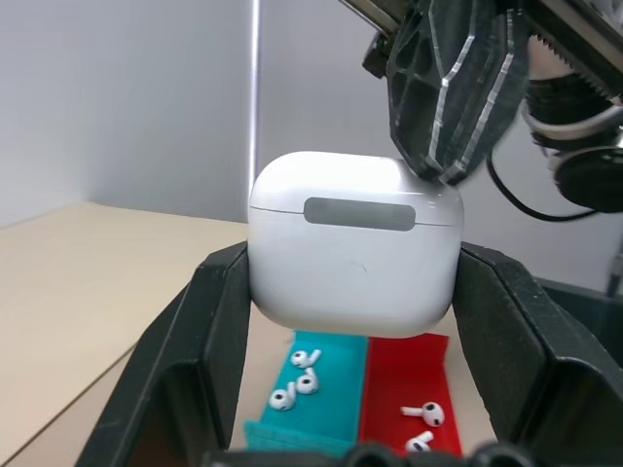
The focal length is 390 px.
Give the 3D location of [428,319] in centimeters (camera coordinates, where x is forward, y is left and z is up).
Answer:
(9.1, -2.7, -2.0)

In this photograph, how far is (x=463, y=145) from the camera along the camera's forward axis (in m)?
0.074

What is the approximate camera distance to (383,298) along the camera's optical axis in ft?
0.293

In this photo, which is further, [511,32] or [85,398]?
[85,398]

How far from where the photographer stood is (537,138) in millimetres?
269

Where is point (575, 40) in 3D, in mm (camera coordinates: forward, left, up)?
(94, -65, 49)

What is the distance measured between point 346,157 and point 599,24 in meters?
0.070

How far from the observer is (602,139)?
0.815ft

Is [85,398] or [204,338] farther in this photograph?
[85,398]

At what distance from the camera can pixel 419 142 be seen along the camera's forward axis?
79 millimetres

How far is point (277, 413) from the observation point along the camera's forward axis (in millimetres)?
305

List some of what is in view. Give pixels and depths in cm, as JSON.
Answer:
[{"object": "white case", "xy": [353, 241], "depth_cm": 8.8}]

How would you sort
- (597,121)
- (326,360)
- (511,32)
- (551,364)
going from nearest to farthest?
(551,364), (511,32), (597,121), (326,360)

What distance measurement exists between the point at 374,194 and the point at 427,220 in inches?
0.52

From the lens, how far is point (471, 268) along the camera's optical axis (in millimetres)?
87

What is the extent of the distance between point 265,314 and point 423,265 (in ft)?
0.131

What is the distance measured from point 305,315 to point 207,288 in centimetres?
2.7

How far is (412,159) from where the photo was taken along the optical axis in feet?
0.269
